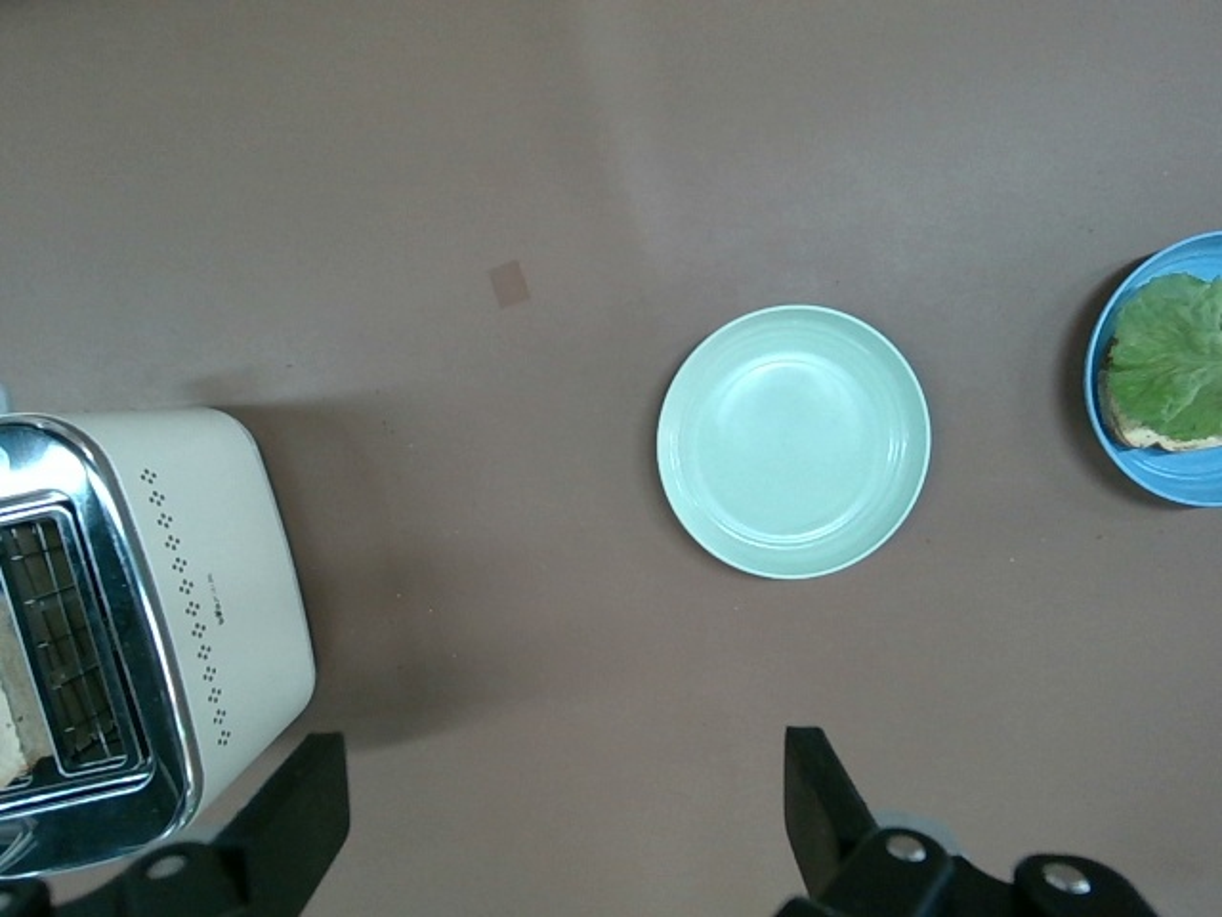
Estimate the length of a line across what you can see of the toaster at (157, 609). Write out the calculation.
Physical size ≈ 24.6 cm
Edges: (157, 411), (157, 839)
Size in pixels = 839 − 411 = 428 px
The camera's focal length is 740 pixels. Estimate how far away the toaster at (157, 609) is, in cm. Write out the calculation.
Depth = focal length × physical size / size in pixels = 740 × 24.6 / 428 = 42.5 cm
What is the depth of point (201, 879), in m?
0.10
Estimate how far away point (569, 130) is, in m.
0.54
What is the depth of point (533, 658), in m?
0.57
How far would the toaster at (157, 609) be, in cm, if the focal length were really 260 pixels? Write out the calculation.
Depth = focal length × physical size / size in pixels = 260 × 24.6 / 428 = 14.9 cm
